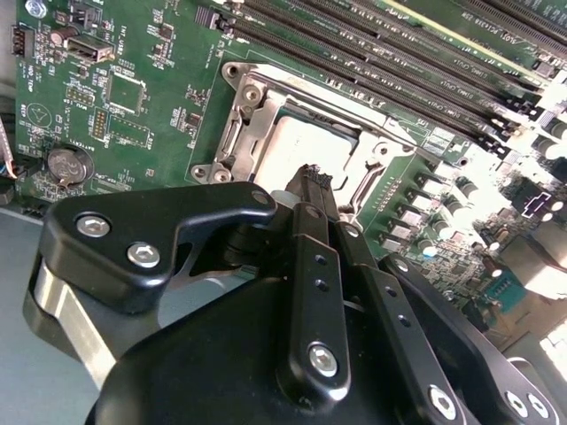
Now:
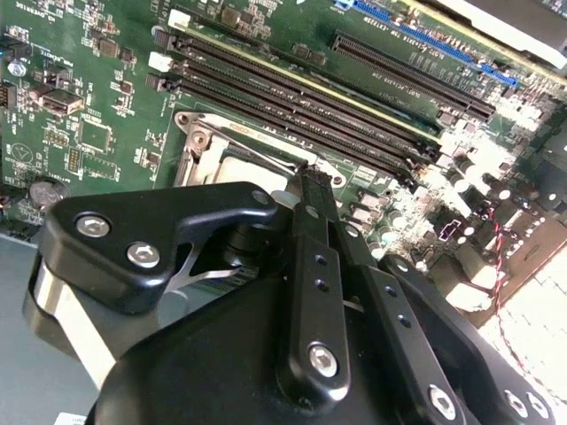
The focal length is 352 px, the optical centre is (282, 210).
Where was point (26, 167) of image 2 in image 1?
[43, 133]
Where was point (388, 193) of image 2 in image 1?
[464, 162]
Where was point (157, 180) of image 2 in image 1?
[196, 147]
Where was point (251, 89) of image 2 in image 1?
[318, 32]
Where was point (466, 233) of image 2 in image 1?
[554, 208]
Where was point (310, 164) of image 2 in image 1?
[378, 126]
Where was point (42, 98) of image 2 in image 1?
[67, 41]
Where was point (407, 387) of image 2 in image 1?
on the gripper
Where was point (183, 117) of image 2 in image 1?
[232, 69]
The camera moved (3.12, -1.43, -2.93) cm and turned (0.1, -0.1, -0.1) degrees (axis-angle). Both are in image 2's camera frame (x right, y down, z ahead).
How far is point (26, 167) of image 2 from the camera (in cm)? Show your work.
Match in image 1: (43, 133)
Lens distortion: small
Corrected for the turn = (43, 133) rotated by (-0.1, 0.1, 0.1) degrees = (44, 133)
Disparity in y = 133 - 167 = -34 px
Pixels from centre = 133 - 210 = -77 px
Depth = (focal length * move down - pixels from centre * move ahead) / disparity = (352 * (-1.43) - (-77) * (-2.93)) / (-34) = (-503.36 - 225.61) / (-34) = -728.97 / (-34) = 21.4 cm
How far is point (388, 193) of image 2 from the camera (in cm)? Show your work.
Match in image 1: (464, 162)
Lens distortion: small
Corrected for the turn = (464, 162) rotated by (-0.1, 0.1, 0.1) degrees = (465, 163)
Disparity in x = 465 - 388 = 77 px
Pixels from centre = 465 - 282 = 183 px
Depth = (focal length * move right - pixels from centre * move ahead) / disparity = (352 * 3.12 - 183 * (-2.93)) / 77 = (1098.24 - (-536.19)) / 77 = 1634.43 / 77 = 21.2 cm
